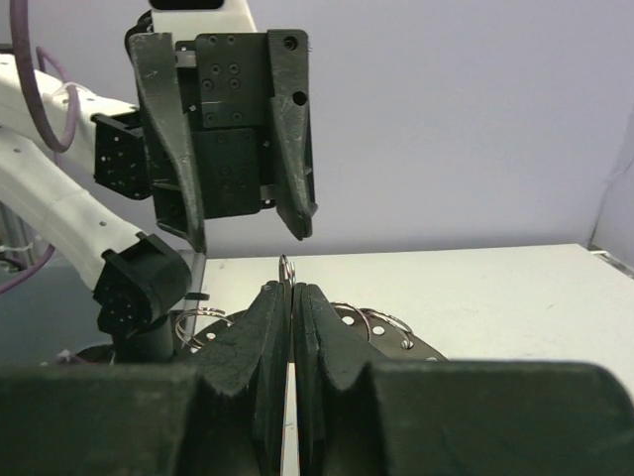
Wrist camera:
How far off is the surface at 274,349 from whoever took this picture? 0.095m
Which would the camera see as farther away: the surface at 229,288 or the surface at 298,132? the surface at 229,288
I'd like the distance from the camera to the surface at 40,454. 0.029m
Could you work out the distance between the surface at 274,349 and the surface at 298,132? 0.139m
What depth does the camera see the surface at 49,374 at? 0.033m
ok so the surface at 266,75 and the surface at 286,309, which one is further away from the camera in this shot the surface at 266,75
